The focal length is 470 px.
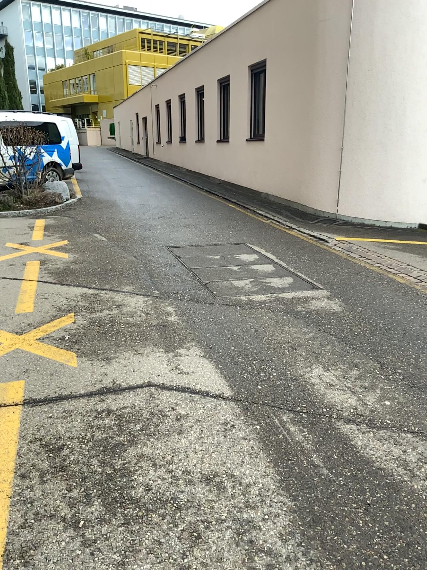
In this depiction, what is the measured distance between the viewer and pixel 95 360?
325 cm

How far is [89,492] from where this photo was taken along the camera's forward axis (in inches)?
81.6

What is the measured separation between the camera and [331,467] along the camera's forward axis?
2.28 metres

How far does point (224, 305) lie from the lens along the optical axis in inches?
172

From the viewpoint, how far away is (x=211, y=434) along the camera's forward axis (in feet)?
8.20

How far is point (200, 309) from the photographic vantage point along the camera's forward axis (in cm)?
424

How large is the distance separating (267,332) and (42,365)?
171 centimetres

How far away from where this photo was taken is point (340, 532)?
1.91m

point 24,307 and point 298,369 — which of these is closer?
point 298,369

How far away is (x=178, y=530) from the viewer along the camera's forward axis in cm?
189

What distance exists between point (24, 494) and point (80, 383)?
37.4 inches

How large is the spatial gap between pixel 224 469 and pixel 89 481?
2.04 ft

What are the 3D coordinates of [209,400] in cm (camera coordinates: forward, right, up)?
(281, -2, -72)

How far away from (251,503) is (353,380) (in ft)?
4.36

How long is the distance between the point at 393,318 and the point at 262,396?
6.12 ft

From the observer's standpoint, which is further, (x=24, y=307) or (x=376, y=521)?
(x=24, y=307)

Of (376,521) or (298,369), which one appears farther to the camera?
(298,369)

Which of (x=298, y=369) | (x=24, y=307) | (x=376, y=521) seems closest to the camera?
(x=376, y=521)

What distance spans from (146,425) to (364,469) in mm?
1129

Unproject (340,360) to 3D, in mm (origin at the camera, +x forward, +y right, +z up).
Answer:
(3359, 906, -581)

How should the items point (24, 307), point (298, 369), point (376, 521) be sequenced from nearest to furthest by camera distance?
point (376, 521), point (298, 369), point (24, 307)

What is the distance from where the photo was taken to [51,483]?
6.97 ft

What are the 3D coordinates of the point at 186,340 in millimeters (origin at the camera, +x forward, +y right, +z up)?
(3594, -196, -469)
